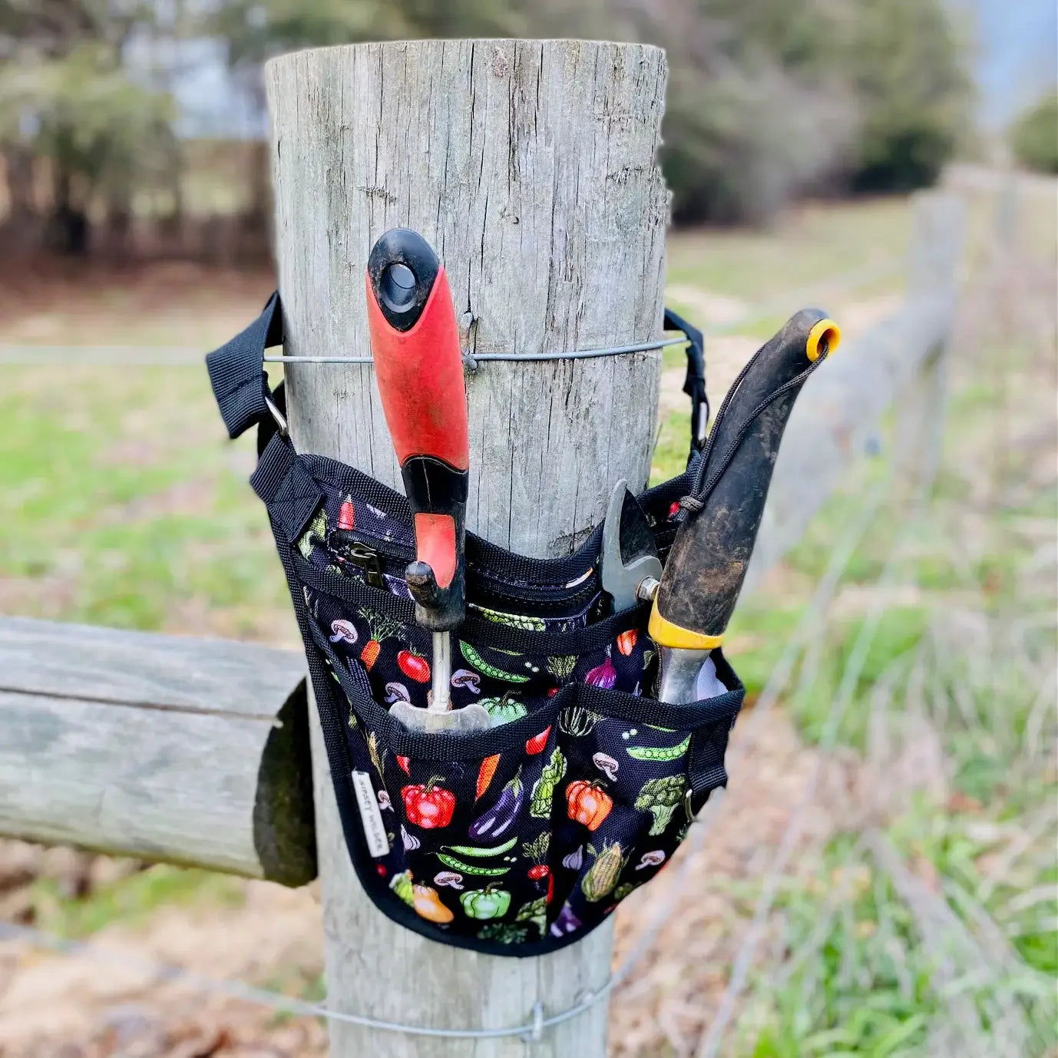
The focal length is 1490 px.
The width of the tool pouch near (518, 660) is 0.179 meters.
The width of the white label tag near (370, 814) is 0.008 meters.
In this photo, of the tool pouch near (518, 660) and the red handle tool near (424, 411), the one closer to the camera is the red handle tool.
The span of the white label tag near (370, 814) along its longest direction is 0.033 meters.
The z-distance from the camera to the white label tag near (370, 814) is 0.571 meters.
